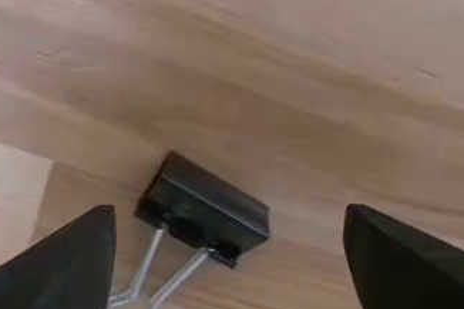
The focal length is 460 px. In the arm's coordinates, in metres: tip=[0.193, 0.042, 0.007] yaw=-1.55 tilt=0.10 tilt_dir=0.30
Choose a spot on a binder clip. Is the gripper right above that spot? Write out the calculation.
Binder clip: pixel (204, 215)
Spot straight below the gripper: (233, 189)
Error right in the picture ≈ -0.008 m
Error up in the picture ≈ -0.007 m
Picture right, in the arm's axes = (cos(yaw), sin(yaw)) = (cos(-1.55), sin(-1.55)) = (0.021, -1.000)
Picture up, in the arm's axes = (-sin(yaw), cos(yaw)) = (1.000, 0.021)
Move = error right * picture right + error up * picture up = -0.008 * (0.021, -1.000) + (-0.007) * (1.000, 0.021) = (-0.007, 0.008) m
Target = tip + move = (0.193, 0.042) + (-0.007, 0.008) = (0.186, 0.050) m
Length of the move = sqrt((-0.007)^2 + 0.008^2) = 0.011 m
Lined up (within 0.02 m)? 0.011 < 0.02, so yes
